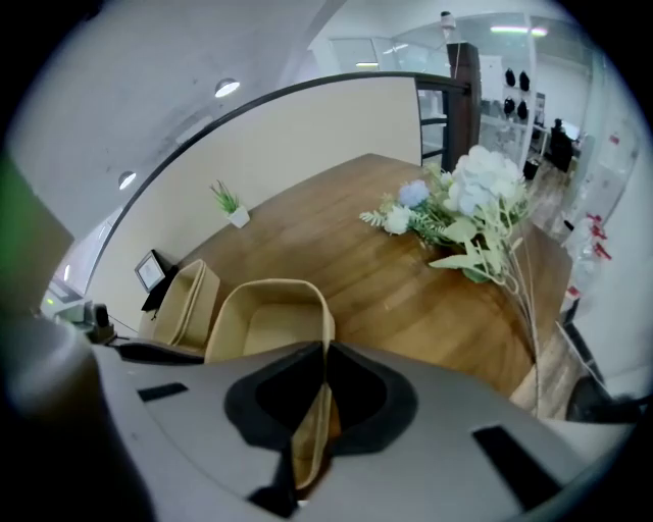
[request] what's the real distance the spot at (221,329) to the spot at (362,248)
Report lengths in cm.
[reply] 19.3
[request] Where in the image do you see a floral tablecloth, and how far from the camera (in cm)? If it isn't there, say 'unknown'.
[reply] unknown
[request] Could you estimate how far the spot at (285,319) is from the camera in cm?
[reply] 14.8
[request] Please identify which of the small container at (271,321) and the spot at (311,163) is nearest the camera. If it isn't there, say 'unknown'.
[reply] small container at (271,321)
